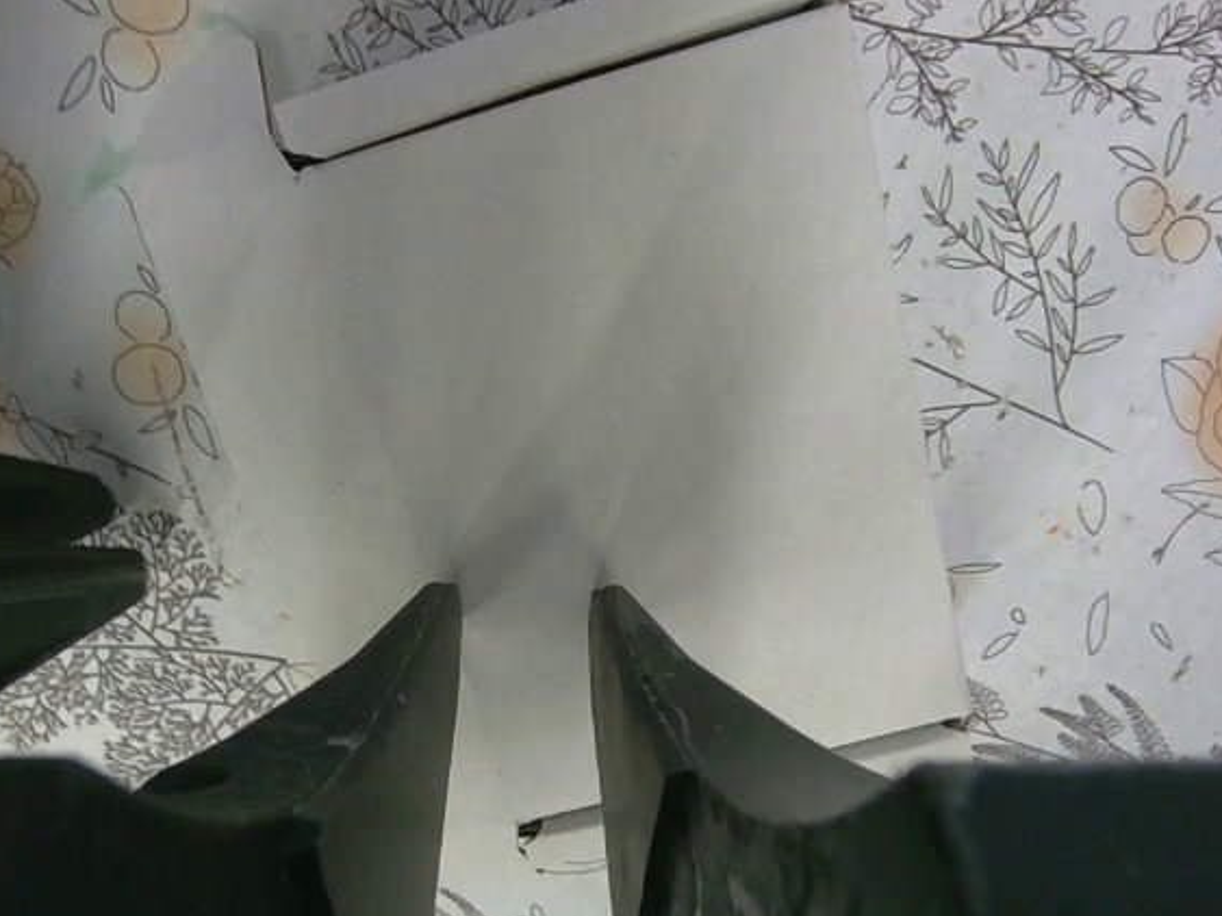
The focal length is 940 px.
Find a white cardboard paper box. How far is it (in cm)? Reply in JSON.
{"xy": [561, 393], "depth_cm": 16.1}
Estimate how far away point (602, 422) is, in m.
0.162
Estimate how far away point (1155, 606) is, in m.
0.183
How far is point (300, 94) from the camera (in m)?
0.154
